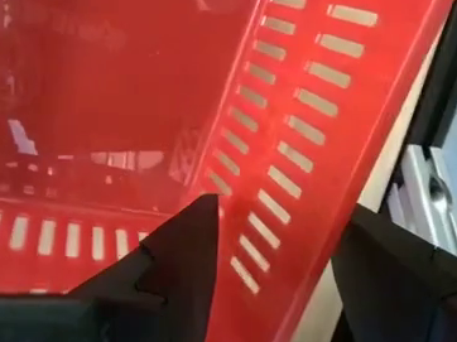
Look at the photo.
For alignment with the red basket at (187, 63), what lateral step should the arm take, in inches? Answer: 1.2 in to the left
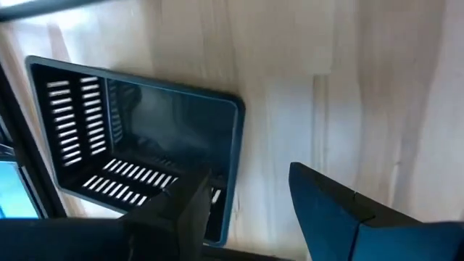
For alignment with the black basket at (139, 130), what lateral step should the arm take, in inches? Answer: 3.9 in to the left
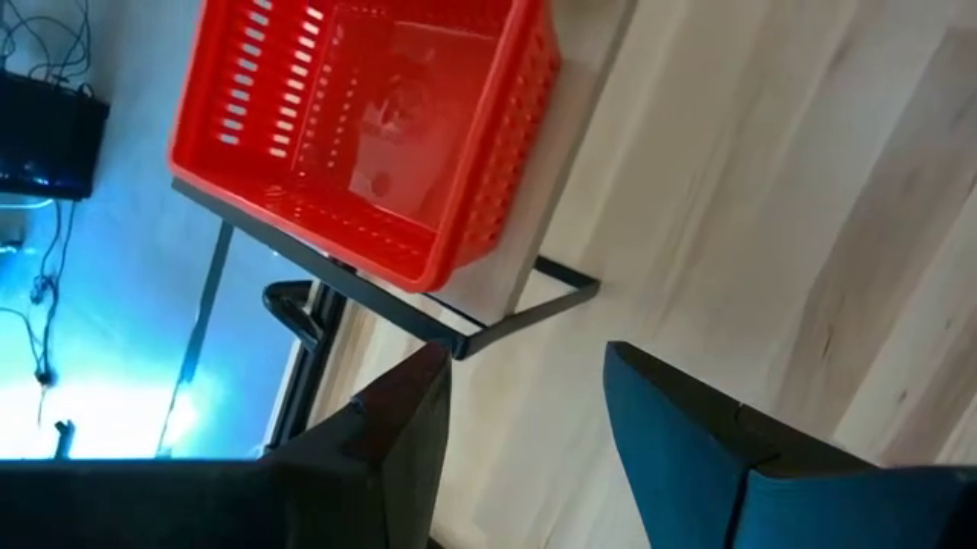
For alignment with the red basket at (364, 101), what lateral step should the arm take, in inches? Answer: 2.9 in to the left
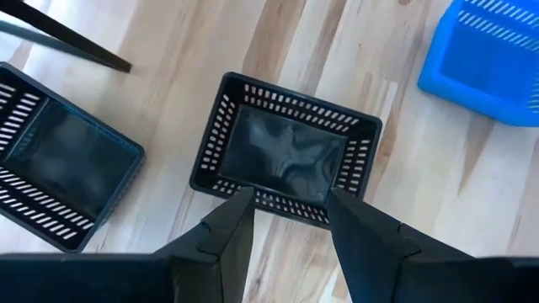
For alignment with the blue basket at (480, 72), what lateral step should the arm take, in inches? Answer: 9.3 in to the right
